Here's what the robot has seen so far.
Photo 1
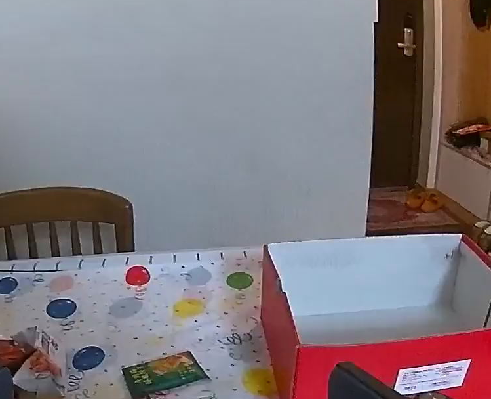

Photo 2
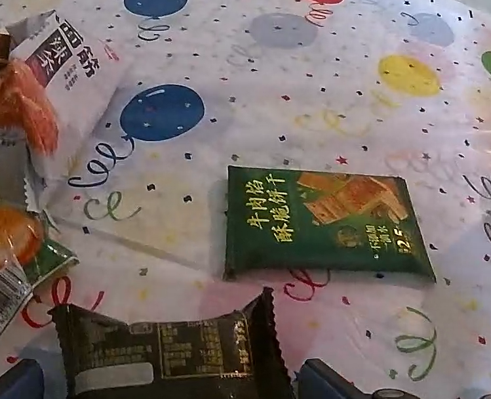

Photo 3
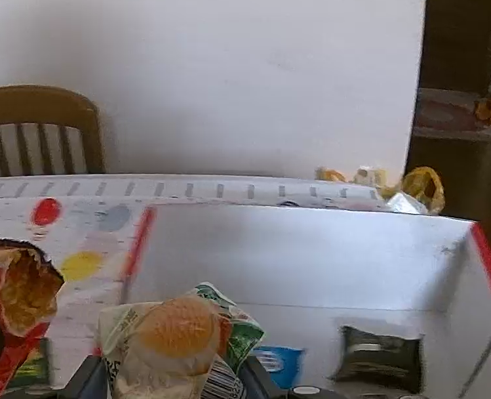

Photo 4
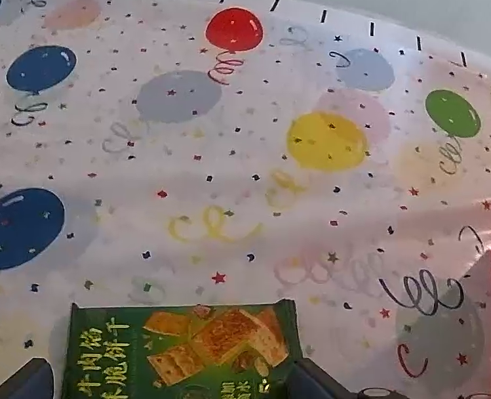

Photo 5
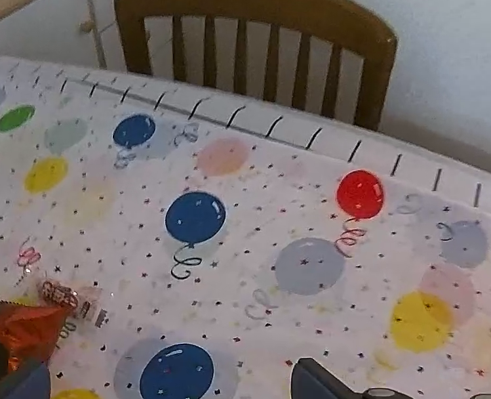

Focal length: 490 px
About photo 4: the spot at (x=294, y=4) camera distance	0.4 metres
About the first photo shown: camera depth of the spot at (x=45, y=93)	1.3 metres
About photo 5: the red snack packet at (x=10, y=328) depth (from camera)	0.2 metres
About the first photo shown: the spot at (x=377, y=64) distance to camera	3.0 metres
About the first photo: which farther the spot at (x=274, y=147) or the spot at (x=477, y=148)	the spot at (x=477, y=148)
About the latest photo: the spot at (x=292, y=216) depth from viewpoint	0.4 metres
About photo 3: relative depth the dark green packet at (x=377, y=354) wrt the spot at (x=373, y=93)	-0.9 metres
